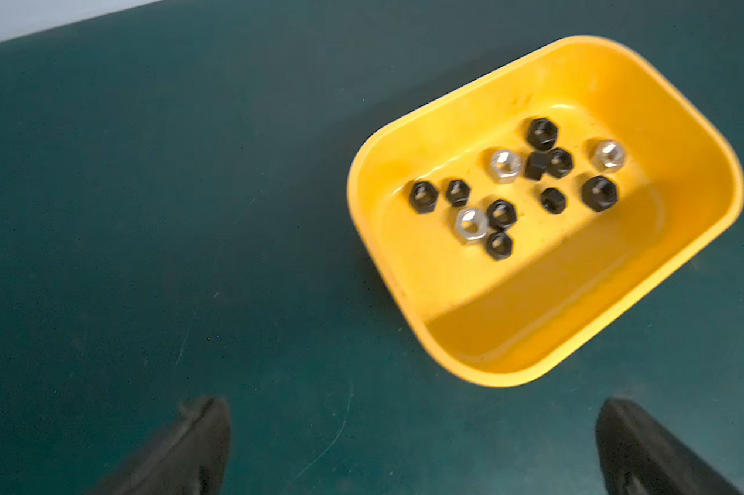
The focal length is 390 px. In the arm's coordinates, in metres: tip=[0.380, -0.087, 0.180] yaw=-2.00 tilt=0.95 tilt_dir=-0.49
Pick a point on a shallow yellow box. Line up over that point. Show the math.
Shallow yellow box: pixel (499, 318)
Where the gripper would land: (394, 417)
Error right in the picture: about 0.070 m
Error up in the picture: about 0.056 m
Picture right, in the arm's axes = (cos(yaw), sin(yaw)) = (cos(-2.00), sin(-2.00)) = (-0.416, -0.909)
Picture up, in the arm's axes = (-sin(yaw), cos(yaw)) = (0.909, -0.416)
Move = error right * picture right + error up * picture up = 0.070 * (-0.416, -0.909) + 0.056 * (0.909, -0.416) = (0.022, -0.087) m
Goal = tip + move = (0.380, -0.087) + (0.022, -0.087) = (0.402, -0.174) m
Distance to move = sqrt(0.022^2 + (-0.087)^2) = 0.090 m
Lined up already (within 0.02 m)? 0.090 >= 0.02, so no
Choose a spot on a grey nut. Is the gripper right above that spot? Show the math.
Grey nut: pixel (608, 157)
Where the gripper would land: (394, 417)
Error right in the picture: about 0.175 m
Error up in the picture: about 0.179 m
Picture right, in the arm's axes = (cos(yaw), sin(yaw)) = (cos(-2.00), sin(-2.00)) = (-0.416, -0.909)
Picture up, in the arm's axes = (-sin(yaw), cos(yaw)) = (0.909, -0.416)
Move = error right * picture right + error up * picture up = 0.175 * (-0.416, -0.909) + 0.179 * (0.909, -0.416) = (0.090, -0.234) m
Goal = tip + move = (0.380, -0.087) + (0.090, -0.234) = (0.470, -0.321) m
Distance to move = sqrt(0.090^2 + (-0.234)^2) = 0.251 m
Lined up (within 0.02 m)? 0.251 >= 0.02, so no
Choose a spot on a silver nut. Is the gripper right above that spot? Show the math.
Silver nut: pixel (503, 162)
Where the gripper would land: (394, 417)
Error right in the picture: about 0.085 m
Error up in the picture: about 0.172 m
Picture right, in the arm's axes = (cos(yaw), sin(yaw)) = (cos(-2.00), sin(-2.00)) = (-0.416, -0.909)
Picture up, in the arm's axes = (-sin(yaw), cos(yaw)) = (0.909, -0.416)
Move = error right * picture right + error up * picture up = 0.085 * (-0.416, -0.909) + 0.172 * (0.909, -0.416) = (0.121, -0.149) m
Goal = tip + move = (0.380, -0.087) + (0.121, -0.149) = (0.501, -0.236) m
Distance to move = sqrt(0.121^2 + (-0.149)^2) = 0.192 m
Lined up (within 0.02 m)? 0.192 >= 0.02, so no
